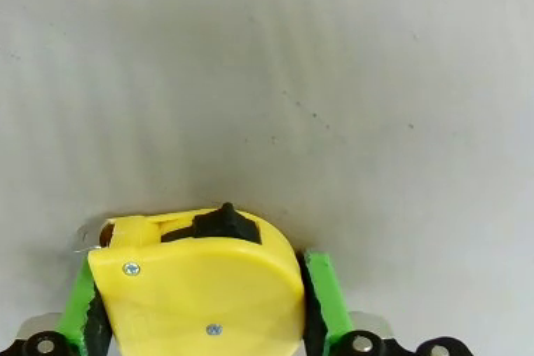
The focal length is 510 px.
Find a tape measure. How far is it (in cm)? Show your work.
Pixel: (189, 310)
Endpoints: (105, 310), (302, 285)
Apparent size = sqrt((302 - 105)**2 + (310 - 285)**2) = 199 px
Actual size ~ 5.0 cm
Distance from the camera = focal length * actual size / apparent size = 510 * 5.0 / 199 = 12.8 cm
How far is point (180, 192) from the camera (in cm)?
14.3
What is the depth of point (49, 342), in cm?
9.9
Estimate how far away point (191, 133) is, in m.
0.136
